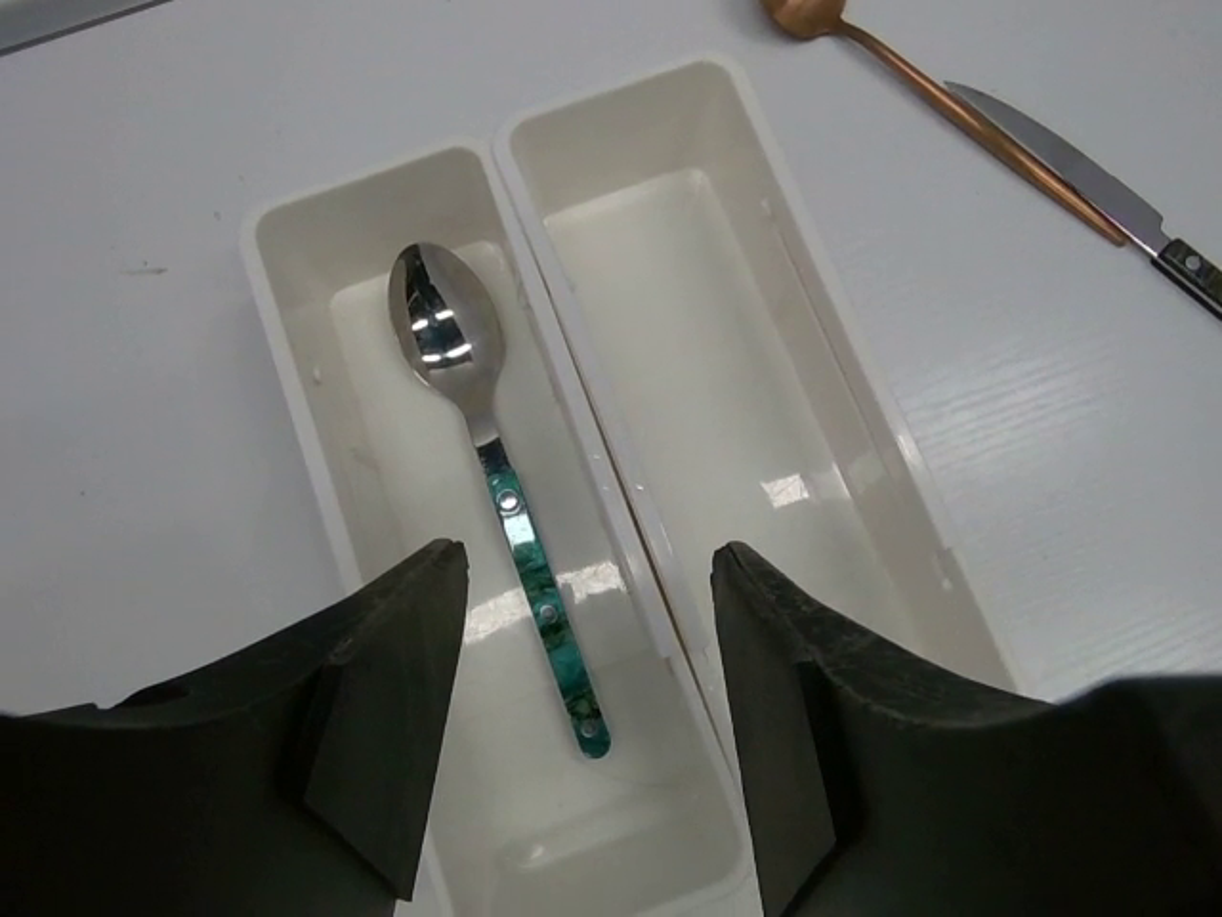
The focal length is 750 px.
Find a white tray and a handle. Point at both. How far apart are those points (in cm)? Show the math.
White tray: at (749, 421), depth ≈ 30.9 cm
Handle: at (506, 495), depth ≈ 29.5 cm
Offset across the image ≈ 10.3 cm
Depth offset = 30.9 - 29.5 = 1.4 cm
Straight-line distance = sqrt(offset across the image^2 + depth offset^2) = sqrt(10.3^2 + 1.4^2) = 10.4 cm
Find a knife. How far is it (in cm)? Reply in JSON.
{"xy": [1121, 205], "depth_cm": 32.4}
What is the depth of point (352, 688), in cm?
8.8
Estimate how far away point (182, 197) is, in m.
0.336
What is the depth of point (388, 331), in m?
0.319
